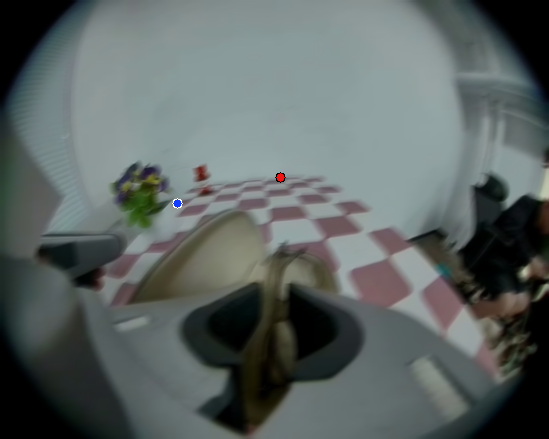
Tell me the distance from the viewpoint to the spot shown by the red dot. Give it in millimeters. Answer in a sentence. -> The picture puts the spot shown by the red dot at a depth of 595 mm.
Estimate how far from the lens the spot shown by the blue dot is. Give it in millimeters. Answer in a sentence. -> Along the camera's viewing axis, the spot shown by the blue dot is 397 mm out.
